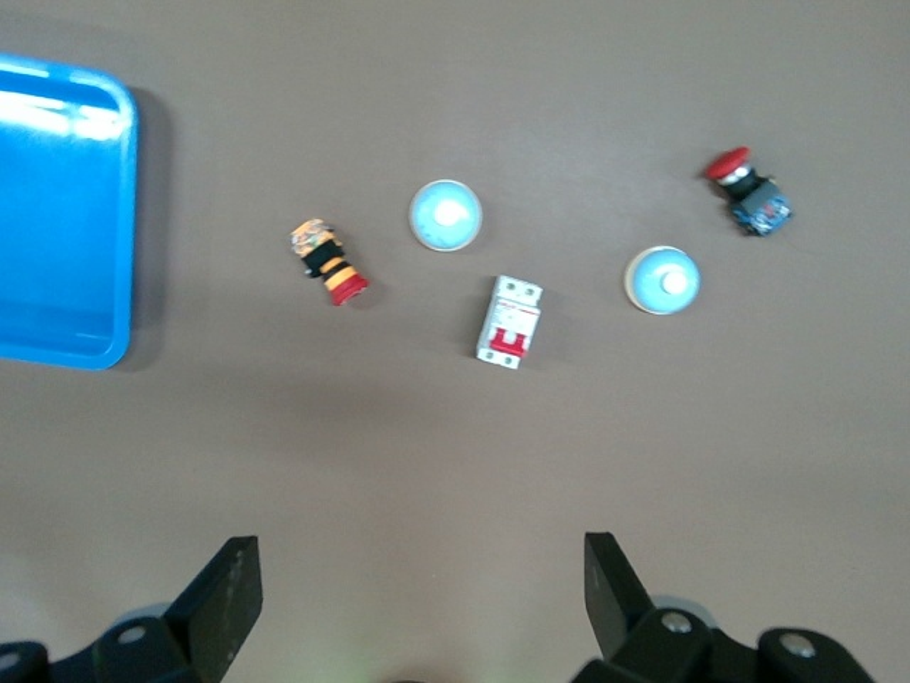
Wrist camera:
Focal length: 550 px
Along its own axes, the gripper should go toward the white breaker near x=514, y=313 by 61 millimeters right and 49 millimeters up.
The distance from the camera to the white breaker near x=514, y=313 comes out to 466 millimeters.
